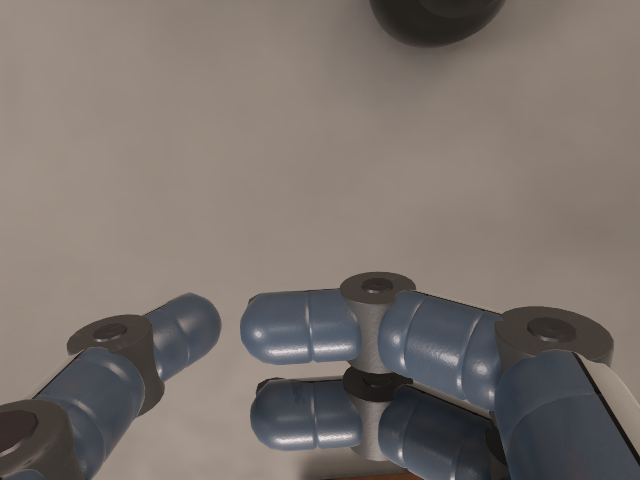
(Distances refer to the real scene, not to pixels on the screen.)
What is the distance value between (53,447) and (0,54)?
0.516 ft

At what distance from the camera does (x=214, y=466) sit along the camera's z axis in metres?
0.232

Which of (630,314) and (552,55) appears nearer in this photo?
(552,55)

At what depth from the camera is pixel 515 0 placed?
0.169m

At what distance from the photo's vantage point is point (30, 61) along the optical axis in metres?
0.169

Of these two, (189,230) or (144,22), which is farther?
(189,230)

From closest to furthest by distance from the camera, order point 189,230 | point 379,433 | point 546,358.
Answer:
point 546,358 < point 379,433 < point 189,230

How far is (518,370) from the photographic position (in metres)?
0.069

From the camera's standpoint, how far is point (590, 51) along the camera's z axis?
0.576ft

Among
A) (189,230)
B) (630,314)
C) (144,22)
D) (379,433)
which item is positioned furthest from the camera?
(630,314)

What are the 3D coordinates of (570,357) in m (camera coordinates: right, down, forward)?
(0.036, 0.017, 0.066)

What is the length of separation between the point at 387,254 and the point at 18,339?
0.553 feet

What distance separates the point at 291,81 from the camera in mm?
175

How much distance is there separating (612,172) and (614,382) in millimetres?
159

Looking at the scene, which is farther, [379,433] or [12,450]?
[379,433]

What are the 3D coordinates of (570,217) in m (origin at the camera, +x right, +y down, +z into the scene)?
(0.108, -0.010, 0.197)

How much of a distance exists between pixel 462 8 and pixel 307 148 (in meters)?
0.074

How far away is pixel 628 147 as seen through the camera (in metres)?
0.188

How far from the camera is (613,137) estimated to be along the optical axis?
0.612 feet

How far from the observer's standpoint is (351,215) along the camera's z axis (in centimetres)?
19.3

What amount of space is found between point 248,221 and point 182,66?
0.064m

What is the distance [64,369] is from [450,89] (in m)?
0.158

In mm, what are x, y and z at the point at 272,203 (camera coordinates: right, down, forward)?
(-20, -15, 190)
